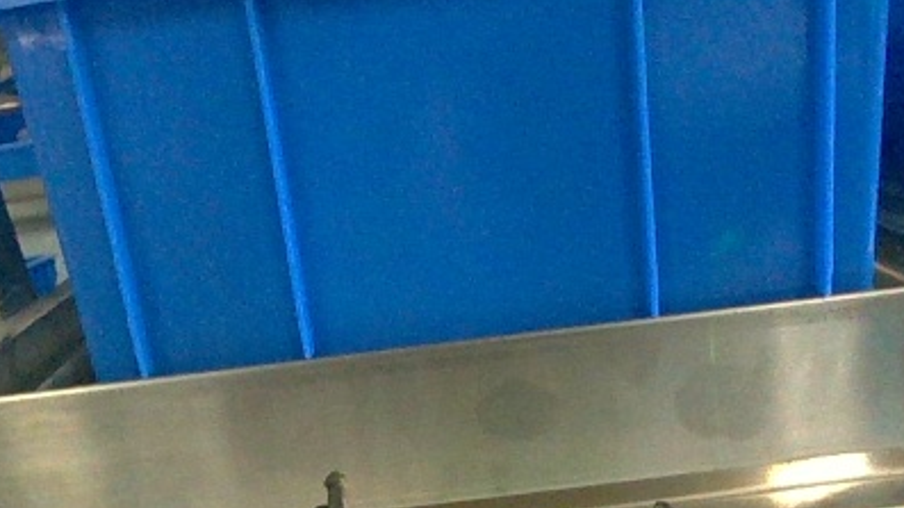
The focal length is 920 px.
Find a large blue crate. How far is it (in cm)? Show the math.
Pixel: (565, 101)
Opposite edges: (42, 164), (881, 63)
Apparent span = √((881 - 42)² + (164 - 63)²) = 845 px
Actual span ≈ 30.6 cm
Distance = focal length · actual span / apparent span = 920 · 30.6 / 845 = 33.3 cm
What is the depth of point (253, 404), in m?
0.36
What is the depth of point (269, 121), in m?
0.33
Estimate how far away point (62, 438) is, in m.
0.36
